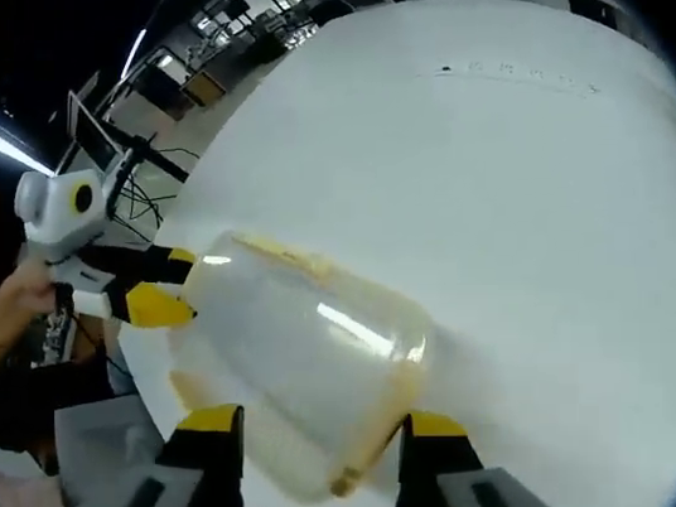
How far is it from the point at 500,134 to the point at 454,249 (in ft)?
0.43

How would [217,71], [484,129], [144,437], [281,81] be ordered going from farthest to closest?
1. [217,71]
2. [281,81]
3. [144,437]
4. [484,129]

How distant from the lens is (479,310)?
15.1 cm

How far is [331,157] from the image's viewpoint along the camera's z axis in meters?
0.29

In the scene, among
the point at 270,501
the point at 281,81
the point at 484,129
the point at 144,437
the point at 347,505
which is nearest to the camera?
the point at 347,505

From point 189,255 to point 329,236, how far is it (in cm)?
12.8

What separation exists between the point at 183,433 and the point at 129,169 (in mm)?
675

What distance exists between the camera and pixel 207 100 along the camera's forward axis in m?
3.79

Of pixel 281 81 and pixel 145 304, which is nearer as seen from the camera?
pixel 145 304

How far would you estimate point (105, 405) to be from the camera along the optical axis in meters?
0.24

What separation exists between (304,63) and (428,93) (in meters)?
0.41

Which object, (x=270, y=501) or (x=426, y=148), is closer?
(x=270, y=501)

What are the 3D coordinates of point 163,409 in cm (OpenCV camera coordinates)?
(-22.8, 20.0, 24.7)

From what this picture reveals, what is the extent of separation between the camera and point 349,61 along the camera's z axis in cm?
40.5

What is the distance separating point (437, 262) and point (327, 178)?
150mm

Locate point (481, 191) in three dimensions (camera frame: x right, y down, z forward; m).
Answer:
(0.113, -0.052, 0.185)

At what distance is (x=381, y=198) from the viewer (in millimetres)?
227

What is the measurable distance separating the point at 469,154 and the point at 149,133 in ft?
21.80

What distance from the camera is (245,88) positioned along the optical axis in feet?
10.61

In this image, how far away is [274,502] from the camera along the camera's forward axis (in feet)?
0.46

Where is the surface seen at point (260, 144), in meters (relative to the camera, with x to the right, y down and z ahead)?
(-0.121, -0.179, 0.391)

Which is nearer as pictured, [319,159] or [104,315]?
[104,315]

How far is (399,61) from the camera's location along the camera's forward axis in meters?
0.33
